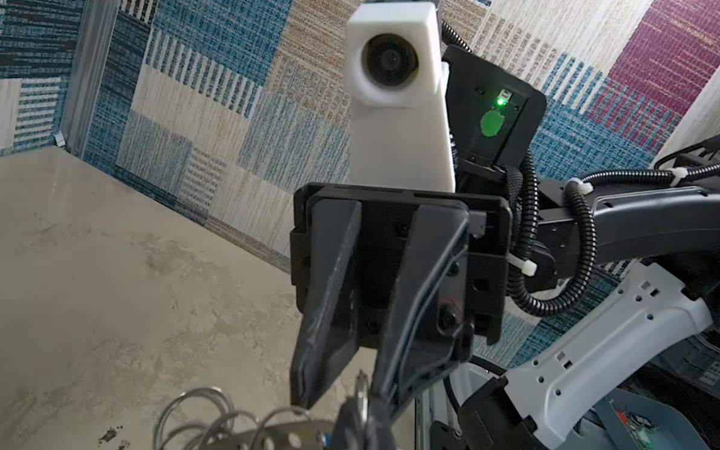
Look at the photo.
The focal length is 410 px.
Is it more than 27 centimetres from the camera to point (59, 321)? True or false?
true

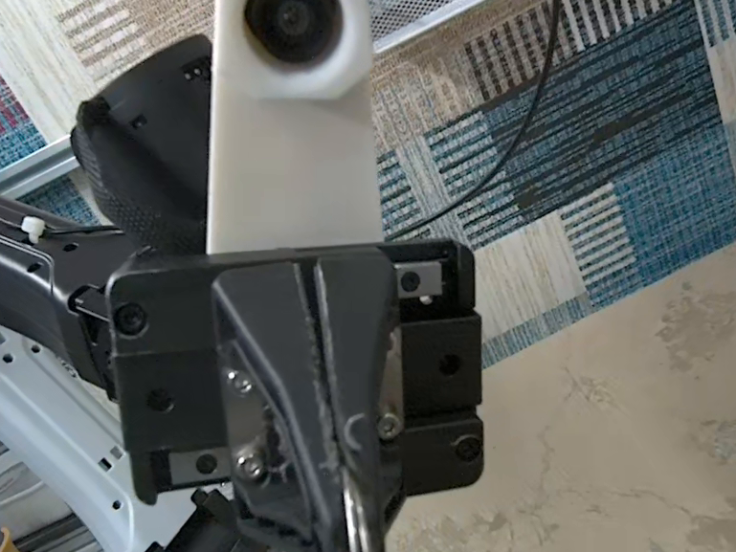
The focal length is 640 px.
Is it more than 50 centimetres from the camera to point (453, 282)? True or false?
false

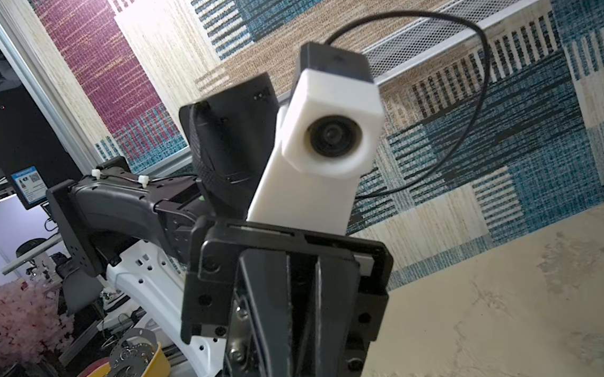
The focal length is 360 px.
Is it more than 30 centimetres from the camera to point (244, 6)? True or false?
true

